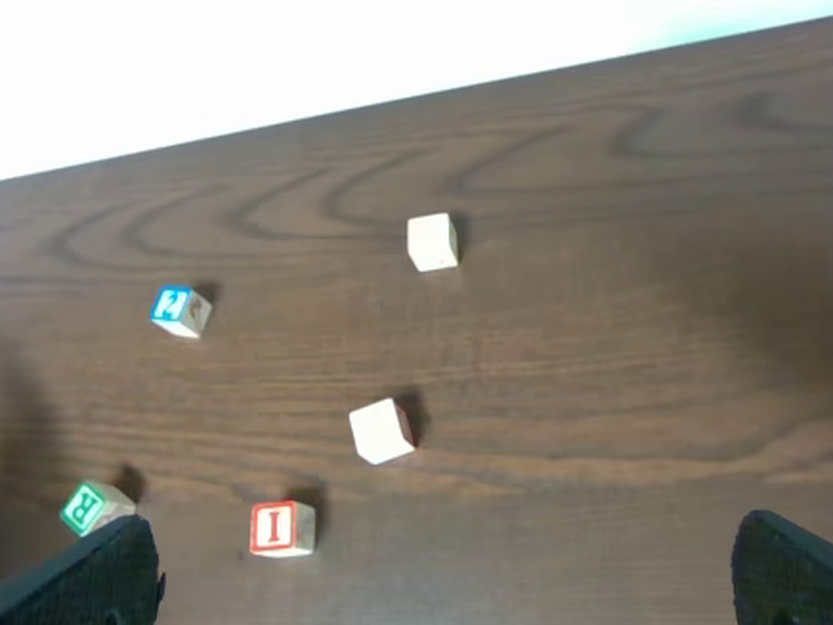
Considering only the image's vertical axis, the way the cube at (379, 421) lies from the block at (281, 520) is up.
With the camera unmoved, the horizontal direction the block at (281, 520) must move in to be centred is right.
